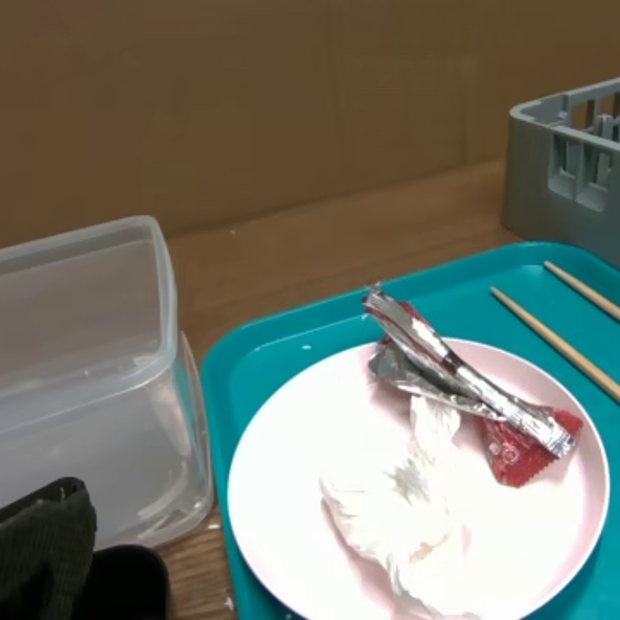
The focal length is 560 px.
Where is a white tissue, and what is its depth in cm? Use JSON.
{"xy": [386, 489], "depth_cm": 28.5}
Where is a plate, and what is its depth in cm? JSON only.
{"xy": [333, 414], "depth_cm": 32.8}
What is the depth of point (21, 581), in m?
0.08
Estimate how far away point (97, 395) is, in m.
0.23
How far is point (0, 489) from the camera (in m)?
0.23
